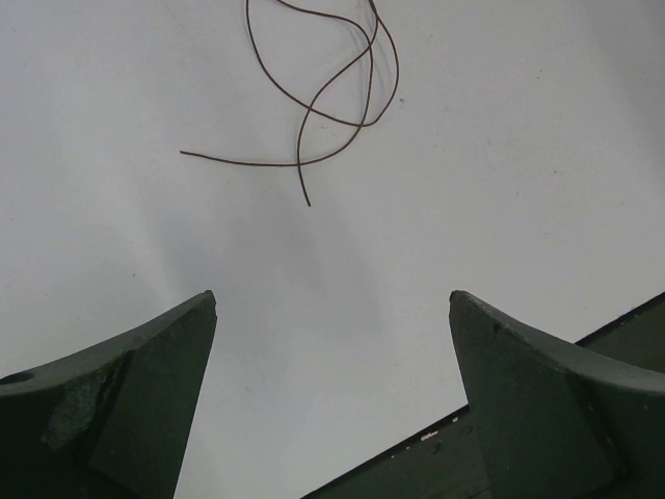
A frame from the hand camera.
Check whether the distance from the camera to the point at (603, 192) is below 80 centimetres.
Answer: Yep.
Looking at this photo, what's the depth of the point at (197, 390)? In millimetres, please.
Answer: About 132 millimetres.
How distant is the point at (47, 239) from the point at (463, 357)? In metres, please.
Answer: About 0.323 metres.
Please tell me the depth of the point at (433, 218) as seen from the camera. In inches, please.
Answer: About 13.3 inches.
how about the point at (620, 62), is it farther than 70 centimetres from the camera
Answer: Nope.
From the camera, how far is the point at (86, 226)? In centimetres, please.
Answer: About 31.4 centimetres.
